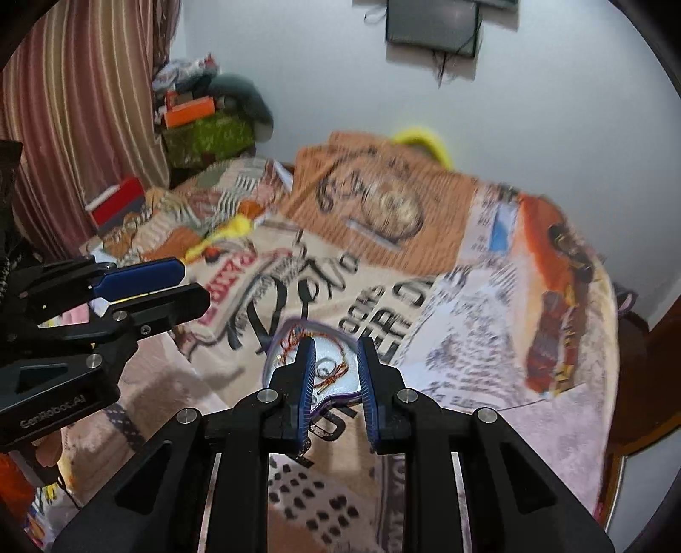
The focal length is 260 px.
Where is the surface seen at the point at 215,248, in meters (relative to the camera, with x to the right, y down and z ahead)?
(-0.168, -0.048, 0.353)

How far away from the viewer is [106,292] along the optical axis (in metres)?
0.105

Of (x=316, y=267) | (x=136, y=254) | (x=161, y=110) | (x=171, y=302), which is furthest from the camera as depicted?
(x=161, y=110)

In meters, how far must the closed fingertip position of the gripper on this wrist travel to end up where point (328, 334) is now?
0.125

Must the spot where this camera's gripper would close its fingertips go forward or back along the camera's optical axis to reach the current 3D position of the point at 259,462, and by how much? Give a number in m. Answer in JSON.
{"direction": "back", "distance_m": 0.076}

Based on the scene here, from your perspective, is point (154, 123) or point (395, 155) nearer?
point (395, 155)

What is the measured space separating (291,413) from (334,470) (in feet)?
0.465

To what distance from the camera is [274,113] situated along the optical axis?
1332 millimetres

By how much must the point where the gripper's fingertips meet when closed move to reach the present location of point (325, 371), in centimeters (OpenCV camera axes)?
(-0.7, 4.5, 10.1)

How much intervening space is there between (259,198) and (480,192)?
690 millimetres

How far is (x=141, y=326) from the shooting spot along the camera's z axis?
0.089m

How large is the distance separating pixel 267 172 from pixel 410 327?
2.673ft

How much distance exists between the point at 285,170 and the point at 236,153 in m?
0.820

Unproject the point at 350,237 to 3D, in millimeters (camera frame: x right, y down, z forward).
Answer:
(33, -77, 458)

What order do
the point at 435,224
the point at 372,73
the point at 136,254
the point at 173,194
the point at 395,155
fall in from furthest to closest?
the point at 372,73
the point at 173,194
the point at 136,254
the point at 395,155
the point at 435,224

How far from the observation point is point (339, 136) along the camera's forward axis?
59.4 cm

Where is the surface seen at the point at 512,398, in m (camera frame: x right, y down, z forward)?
(0.179, 0.116, 0.195)

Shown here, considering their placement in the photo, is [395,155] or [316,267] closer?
[316,267]

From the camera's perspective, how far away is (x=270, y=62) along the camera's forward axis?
42.71 inches

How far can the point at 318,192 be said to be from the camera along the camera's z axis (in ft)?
1.596

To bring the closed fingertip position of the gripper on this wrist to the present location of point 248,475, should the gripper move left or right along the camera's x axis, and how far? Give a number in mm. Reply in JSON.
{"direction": "left", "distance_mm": 21}

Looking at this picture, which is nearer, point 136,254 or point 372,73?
point 136,254

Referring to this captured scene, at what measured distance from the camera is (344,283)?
35.3 cm

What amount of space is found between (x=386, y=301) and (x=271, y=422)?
9.59 inches

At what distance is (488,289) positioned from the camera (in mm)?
312

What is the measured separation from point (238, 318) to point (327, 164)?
14.08 inches

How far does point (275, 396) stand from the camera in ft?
0.260
